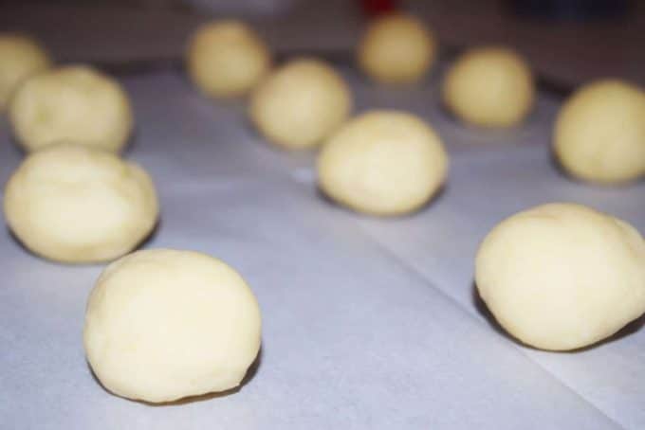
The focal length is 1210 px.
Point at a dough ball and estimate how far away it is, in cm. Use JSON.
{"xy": [171, 325], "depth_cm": 33.8}
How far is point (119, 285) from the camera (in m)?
0.345
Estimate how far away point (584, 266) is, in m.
0.365
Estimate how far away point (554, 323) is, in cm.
36.4
